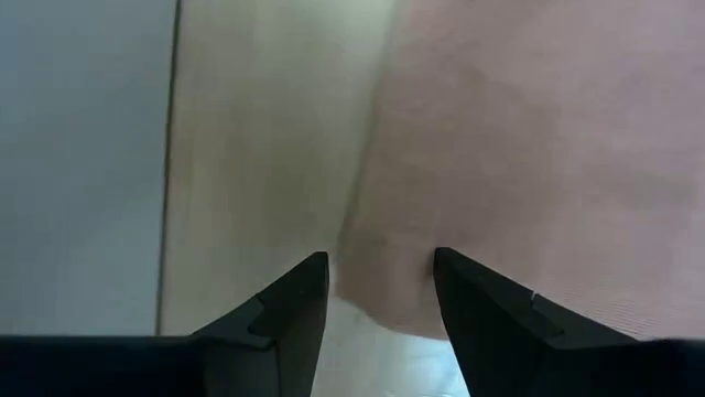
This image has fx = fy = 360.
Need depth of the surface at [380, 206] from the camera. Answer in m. 0.125 m.
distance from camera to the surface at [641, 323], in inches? 4.8 in.
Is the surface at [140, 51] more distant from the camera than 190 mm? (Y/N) N.
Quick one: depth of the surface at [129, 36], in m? 0.115 m.
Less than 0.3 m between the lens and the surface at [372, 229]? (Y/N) Y.
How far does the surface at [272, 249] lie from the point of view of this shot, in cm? 13.3 cm.
